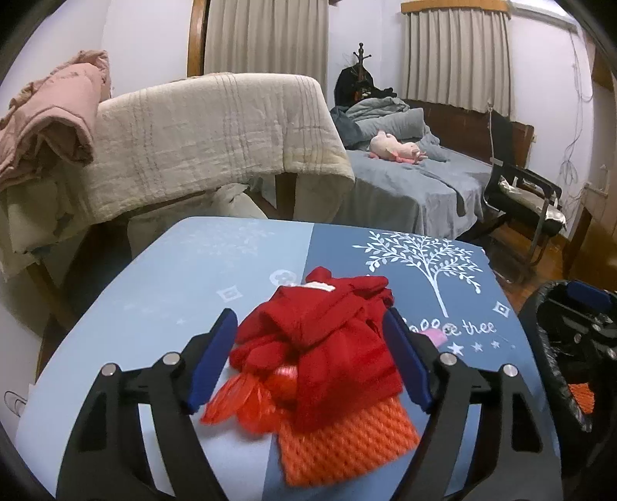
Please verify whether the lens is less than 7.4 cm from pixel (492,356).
No.
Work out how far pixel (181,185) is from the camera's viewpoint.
About 46.8 cm.
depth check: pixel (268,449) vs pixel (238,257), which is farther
Pixel (238,257).
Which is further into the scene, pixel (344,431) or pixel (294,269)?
Pixel (294,269).
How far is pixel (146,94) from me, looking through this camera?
About 32.6 cm.
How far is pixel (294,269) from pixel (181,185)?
About 36.5 cm.
